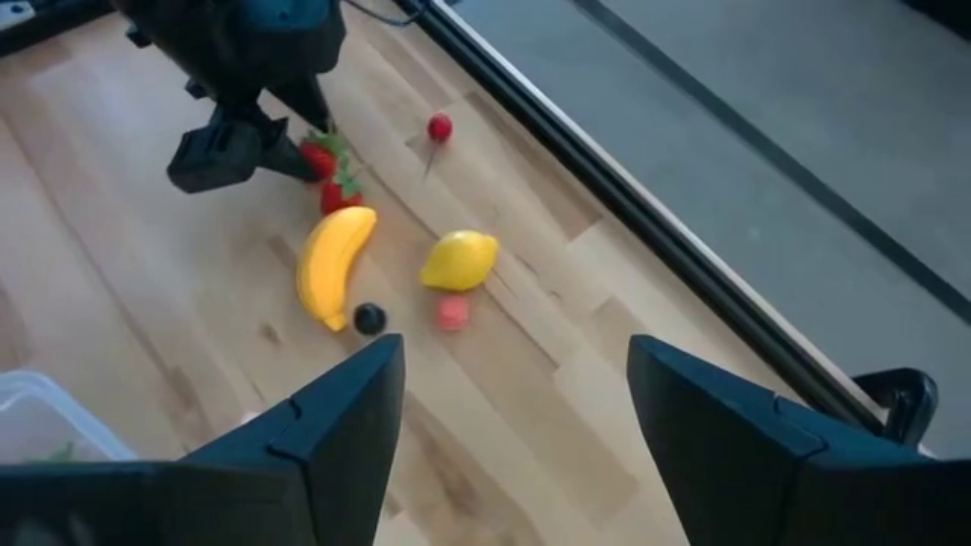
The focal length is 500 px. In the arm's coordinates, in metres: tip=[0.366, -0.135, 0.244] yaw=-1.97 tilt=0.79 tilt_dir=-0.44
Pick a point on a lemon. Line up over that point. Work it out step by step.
Lemon: at (460, 260)
Spot straight below the gripper: (482, 452)
Error right in the picture ≈ -0.018 m
Error up in the picture ≈ 0.128 m
Picture right, in the arm's axes = (cos(yaw), sin(yaw)) = (cos(-1.97), sin(-1.97)) = (-0.389, -0.921)
Picture up, in the arm's axes = (-sin(yaw), cos(yaw)) = (0.921, -0.389)
Move = error right × picture right + error up × picture up = -0.018 × (-0.389, -0.921) + 0.128 × (0.921, -0.389) = (0.125, -0.033) m
New position = tip + move = (0.366, -0.135) + (0.125, -0.033) = (0.491, -0.168) m
Length of the move = √(0.125² + (-0.033)²) = 0.129 m
Already lined up (within 0.02 m)? 0.129 ≥ 0.02, so no
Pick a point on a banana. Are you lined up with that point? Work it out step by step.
Banana: at (336, 266)
Spot straight below the gripper: (482, 452)
Error right in the picture ≈ -0.107 m
Error up in the picture ≈ 0.123 m
Picture right, in the arm's axes = (cos(yaw), sin(yaw)) = (cos(-1.97), sin(-1.97)) = (-0.389, -0.921)
Picture up, in the arm's axes = (-sin(yaw), cos(yaw)) = (0.921, -0.389)
Move = error right × picture right + error up × picture up = -0.107 × (-0.389, -0.921) + 0.123 × (0.921, -0.389) = (0.155, 0.051) m
New position = tip + move = (0.366, -0.135) + (0.155, 0.051) = (0.521, -0.084) m
Length of the move = √(0.155² + 0.051²) = 0.163 m
Lined up (within 0.02 m)? 0.163 ≥ 0.02, so no
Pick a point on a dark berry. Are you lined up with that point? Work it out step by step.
Dark berry: at (369, 317)
Spot straight below the gripper: (482, 452)
Error right in the picture ≈ -0.082 m
Error up in the picture ≈ 0.088 m
Picture right, in the arm's axes = (cos(yaw), sin(yaw)) = (cos(-1.97), sin(-1.97)) = (-0.389, -0.921)
Picture up, in the arm's axes = (-sin(yaw), cos(yaw)) = (0.921, -0.389)
Move = error right × picture right + error up × picture up = -0.082 × (-0.389, -0.921) + 0.088 × (0.921, -0.389) = (0.113, 0.041) m
New position = tip + move = (0.366, -0.135) + (0.113, 0.041) = (0.479, -0.094) m
Length of the move = √(0.113² + 0.041²) = 0.120 m
Lined up (within 0.02 m)? 0.120 ≥ 0.02, so no
